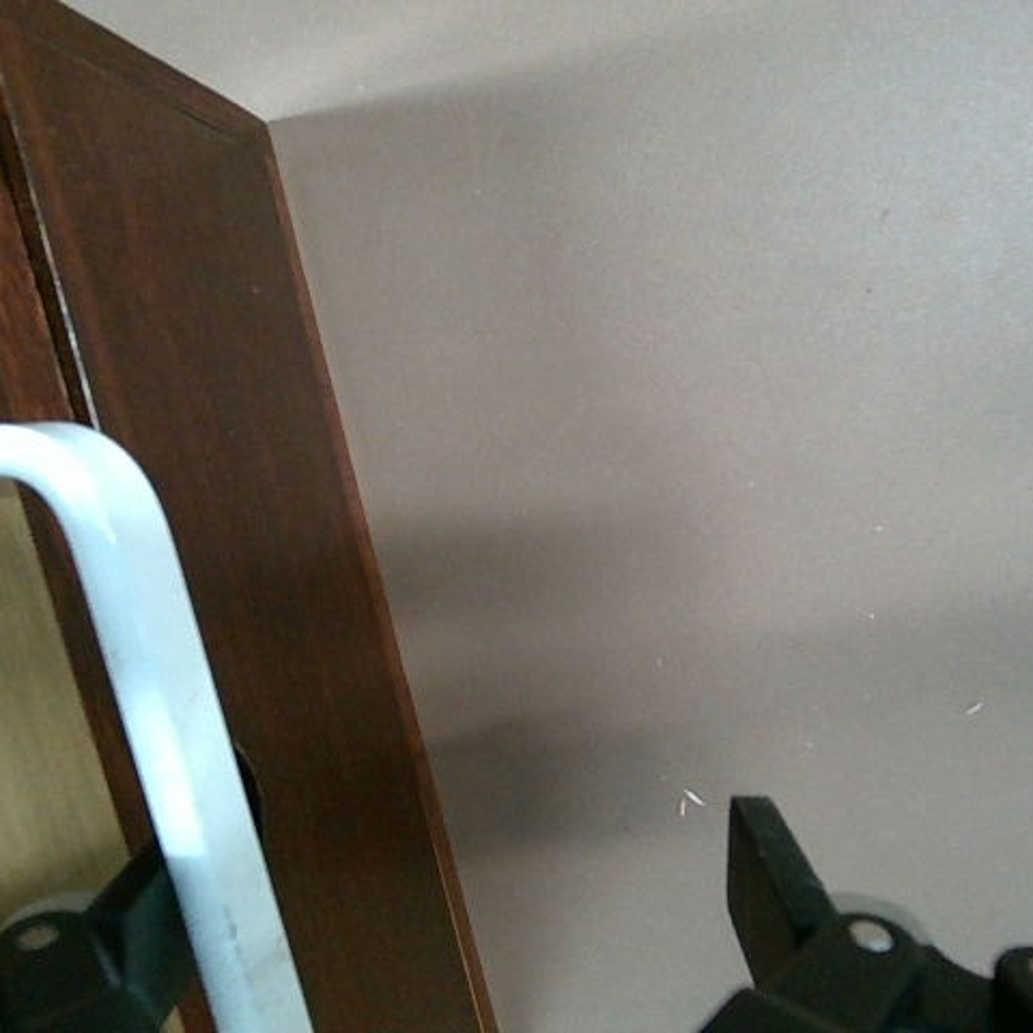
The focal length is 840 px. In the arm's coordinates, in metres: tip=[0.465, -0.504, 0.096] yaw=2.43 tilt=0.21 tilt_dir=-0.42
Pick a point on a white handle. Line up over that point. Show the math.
White handle: at (102, 496)
Where the gripper would land: (572, 670)
Gap right in the image ~ -0.039 m
Gap up in the image ~ 0.074 m
Image right, in the arm's axes = (cos(yaw), sin(yaw)) = (cos(2.43), sin(2.43)) = (-0.757, 0.653)
Image up, in the arm's axes = (-sin(yaw), cos(yaw)) = (-0.653, -0.757)
Move = gap right * image right + gap up * image up = -0.039 * (-0.757, 0.653) + 0.074 * (-0.653, -0.757) = (-0.019, -0.081) m
Target = tip + move = (0.465, -0.504) + (-0.019, -0.081) = (0.446, -0.585) m
Distance to move = sqrt((-0.019)**2 + (-0.081)**2) = 0.083 m
Lined up to begin with (within 0.02 m)? 0.083 >= 0.02, so no
